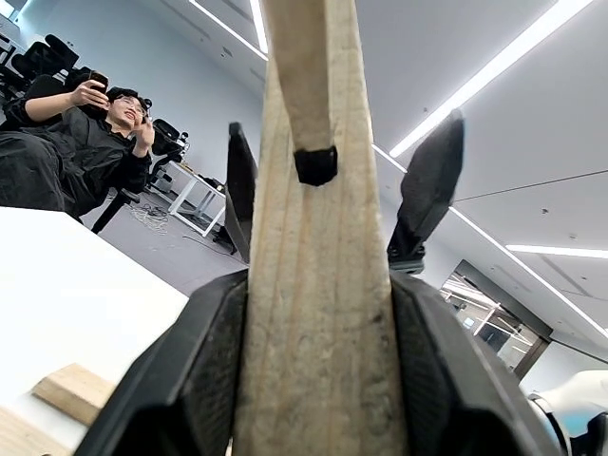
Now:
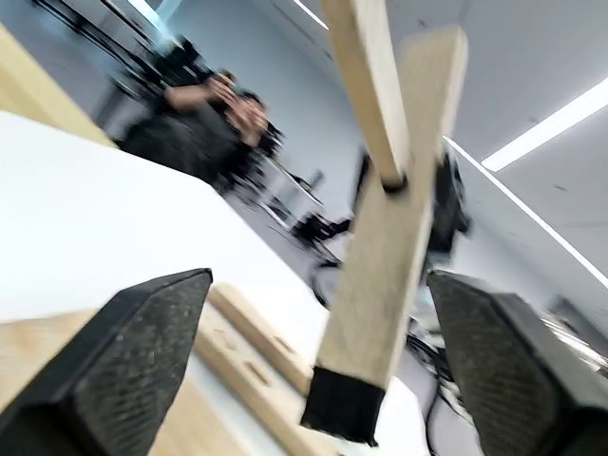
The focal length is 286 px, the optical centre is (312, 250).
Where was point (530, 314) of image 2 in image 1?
on the gripper
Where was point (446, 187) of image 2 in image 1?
moved
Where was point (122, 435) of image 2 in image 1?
on the gripper
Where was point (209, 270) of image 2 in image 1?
moved
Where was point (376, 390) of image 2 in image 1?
moved
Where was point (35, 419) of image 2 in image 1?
on the gripper
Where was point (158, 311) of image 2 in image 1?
on the gripper
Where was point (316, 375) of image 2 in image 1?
moved
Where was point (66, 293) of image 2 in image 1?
out of view
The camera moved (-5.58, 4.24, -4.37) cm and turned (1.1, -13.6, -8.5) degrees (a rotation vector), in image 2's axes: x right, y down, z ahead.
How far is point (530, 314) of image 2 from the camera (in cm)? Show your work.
Same point in image 1: it moves with the camera, so can't triangulate
Estimated depth ≈ 6.1 cm
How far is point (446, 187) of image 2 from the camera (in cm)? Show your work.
Same point in image 1: it moved, so can't triangulate
Estimated depth ≈ 16.4 cm
